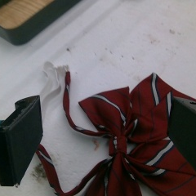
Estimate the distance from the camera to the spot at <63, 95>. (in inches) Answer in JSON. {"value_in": 8.0}
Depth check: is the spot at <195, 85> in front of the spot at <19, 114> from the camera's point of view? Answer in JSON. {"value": false}
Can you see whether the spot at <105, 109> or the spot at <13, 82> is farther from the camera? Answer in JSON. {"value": "spot at <13, 82>"}
